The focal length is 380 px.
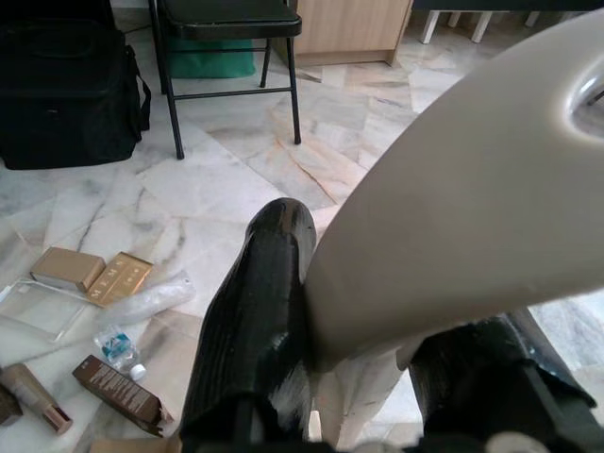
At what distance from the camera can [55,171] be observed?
1.059 metres

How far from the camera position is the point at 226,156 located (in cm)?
120.3

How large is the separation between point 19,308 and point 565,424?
978 mm

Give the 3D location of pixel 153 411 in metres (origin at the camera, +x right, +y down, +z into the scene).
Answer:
(-0.259, 0.330, 0.650)

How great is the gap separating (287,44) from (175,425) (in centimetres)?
105.9

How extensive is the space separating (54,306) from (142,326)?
0.199 m

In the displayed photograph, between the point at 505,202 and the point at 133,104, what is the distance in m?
1.225

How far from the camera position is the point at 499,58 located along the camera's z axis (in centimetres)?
7.7

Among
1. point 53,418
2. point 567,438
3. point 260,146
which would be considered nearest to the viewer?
point 567,438

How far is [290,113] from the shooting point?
1.414 meters

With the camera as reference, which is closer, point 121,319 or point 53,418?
point 53,418

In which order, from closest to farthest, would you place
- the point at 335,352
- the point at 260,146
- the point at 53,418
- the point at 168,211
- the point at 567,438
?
the point at 335,352
the point at 567,438
the point at 53,418
the point at 168,211
the point at 260,146

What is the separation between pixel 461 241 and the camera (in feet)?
0.211

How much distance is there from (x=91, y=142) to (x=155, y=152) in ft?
0.605

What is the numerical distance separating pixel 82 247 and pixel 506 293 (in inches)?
40.08

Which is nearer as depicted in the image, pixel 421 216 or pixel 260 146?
pixel 421 216

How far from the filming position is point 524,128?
6.4cm

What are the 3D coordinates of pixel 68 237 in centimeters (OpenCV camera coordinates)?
(-57.5, 3.7, 91.9)

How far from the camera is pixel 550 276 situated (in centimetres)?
5.6

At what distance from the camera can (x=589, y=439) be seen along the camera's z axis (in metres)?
0.084

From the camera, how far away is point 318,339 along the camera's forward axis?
0.070 metres

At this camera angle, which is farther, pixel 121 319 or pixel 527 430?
pixel 121 319

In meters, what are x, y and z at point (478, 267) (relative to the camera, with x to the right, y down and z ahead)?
(0.029, 0.008, 0.062)
